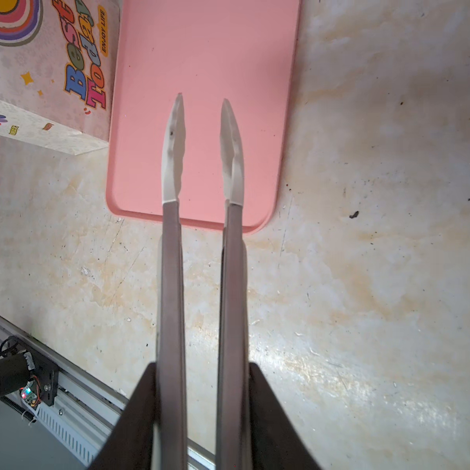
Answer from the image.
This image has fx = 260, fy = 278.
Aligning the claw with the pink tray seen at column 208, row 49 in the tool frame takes 0.7 inches to the right and 5.0 inches up.
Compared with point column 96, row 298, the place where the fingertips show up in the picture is lower.
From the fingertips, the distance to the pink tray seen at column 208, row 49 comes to 13.4 inches.
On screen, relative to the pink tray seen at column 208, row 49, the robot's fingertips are lower.
